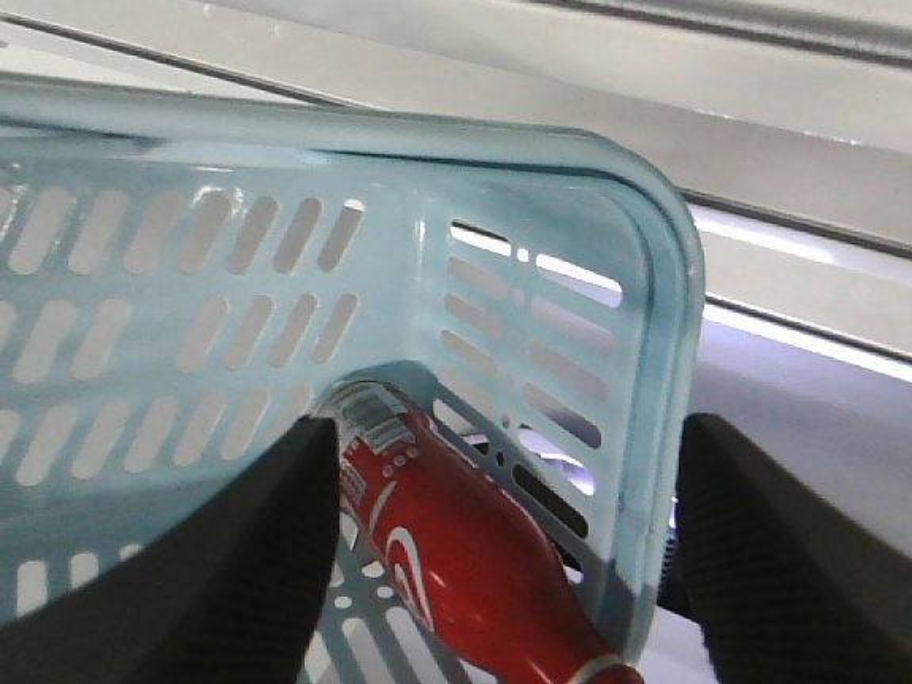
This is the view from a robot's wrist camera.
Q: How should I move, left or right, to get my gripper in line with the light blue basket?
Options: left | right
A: left
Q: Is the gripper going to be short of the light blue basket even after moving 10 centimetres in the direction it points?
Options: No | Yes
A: Yes
